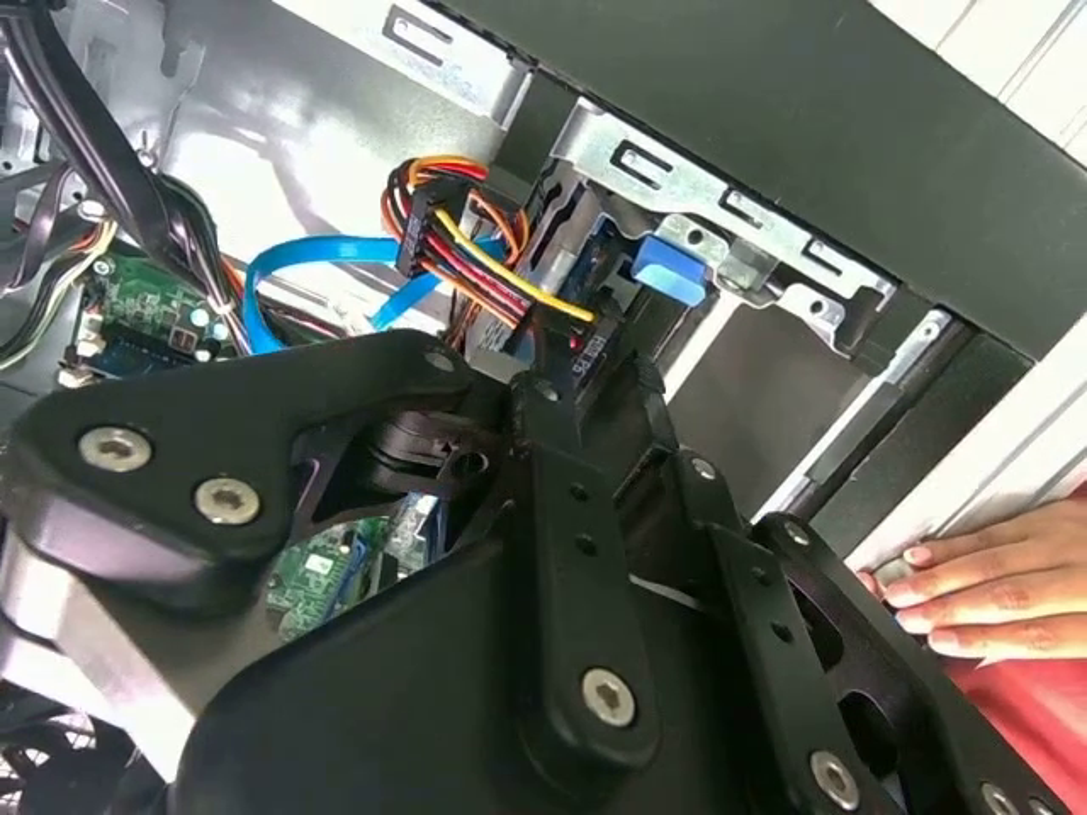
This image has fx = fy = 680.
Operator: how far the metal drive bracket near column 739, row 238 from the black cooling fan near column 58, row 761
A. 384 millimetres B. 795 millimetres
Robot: A
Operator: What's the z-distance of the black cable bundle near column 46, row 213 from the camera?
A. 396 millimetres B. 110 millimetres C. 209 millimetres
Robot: C
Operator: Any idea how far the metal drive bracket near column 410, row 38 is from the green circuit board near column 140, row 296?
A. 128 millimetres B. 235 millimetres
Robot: B
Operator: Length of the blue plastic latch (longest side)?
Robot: 16 millimetres.
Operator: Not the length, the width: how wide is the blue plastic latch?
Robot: 11 millimetres.
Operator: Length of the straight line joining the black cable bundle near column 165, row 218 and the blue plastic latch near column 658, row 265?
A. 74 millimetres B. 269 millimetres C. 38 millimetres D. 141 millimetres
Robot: D
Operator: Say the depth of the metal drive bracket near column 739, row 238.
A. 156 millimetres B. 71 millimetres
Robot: A
